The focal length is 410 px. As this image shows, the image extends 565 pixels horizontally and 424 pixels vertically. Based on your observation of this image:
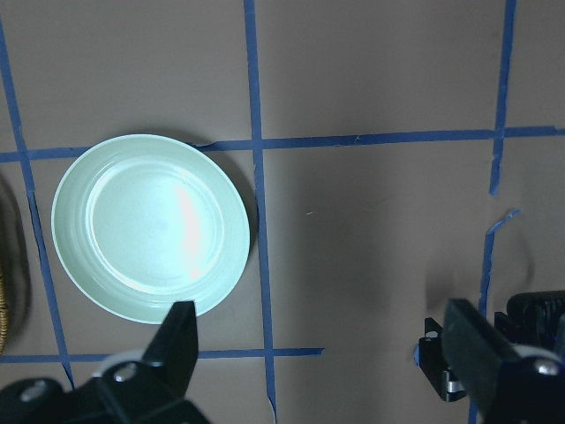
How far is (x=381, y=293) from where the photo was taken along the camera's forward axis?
1.468ft

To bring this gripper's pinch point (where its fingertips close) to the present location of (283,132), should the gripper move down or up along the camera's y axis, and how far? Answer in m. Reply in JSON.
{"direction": "up", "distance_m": 0.116}

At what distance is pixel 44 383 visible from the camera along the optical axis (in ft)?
0.317

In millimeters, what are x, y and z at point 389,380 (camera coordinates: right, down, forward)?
(115, 195, 474)

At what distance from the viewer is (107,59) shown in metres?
0.391

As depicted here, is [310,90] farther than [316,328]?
No

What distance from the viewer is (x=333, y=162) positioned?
41.2 cm

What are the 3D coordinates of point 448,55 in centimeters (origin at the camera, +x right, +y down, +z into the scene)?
(14.9, -14.5, 38.5)

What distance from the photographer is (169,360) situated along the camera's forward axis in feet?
0.371

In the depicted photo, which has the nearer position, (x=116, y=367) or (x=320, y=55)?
(x=116, y=367)

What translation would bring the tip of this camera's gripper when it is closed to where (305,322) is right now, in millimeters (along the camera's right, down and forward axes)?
(6, 86, 299)

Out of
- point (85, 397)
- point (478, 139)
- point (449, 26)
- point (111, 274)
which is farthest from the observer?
point (111, 274)

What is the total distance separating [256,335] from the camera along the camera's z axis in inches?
18.24

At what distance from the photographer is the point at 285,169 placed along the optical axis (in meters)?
0.415

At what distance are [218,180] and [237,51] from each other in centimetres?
12.3

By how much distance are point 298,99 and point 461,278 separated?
254 mm

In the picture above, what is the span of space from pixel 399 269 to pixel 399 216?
59 mm

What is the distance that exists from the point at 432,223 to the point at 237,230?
0.200 meters

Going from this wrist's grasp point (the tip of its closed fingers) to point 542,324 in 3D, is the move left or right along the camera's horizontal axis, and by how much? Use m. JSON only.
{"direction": "right", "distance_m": 0.162}

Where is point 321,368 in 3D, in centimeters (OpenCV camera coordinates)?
(3.7, 18.1, 47.2)

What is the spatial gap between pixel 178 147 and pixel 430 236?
0.268 meters

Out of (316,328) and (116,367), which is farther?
(316,328)

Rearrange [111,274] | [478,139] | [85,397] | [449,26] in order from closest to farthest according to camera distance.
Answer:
[85,397]
[449,26]
[478,139]
[111,274]

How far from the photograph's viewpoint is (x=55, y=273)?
0.448m

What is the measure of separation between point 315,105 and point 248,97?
0.213 feet

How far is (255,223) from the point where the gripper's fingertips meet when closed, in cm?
27.4

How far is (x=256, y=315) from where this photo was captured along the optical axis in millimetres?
457
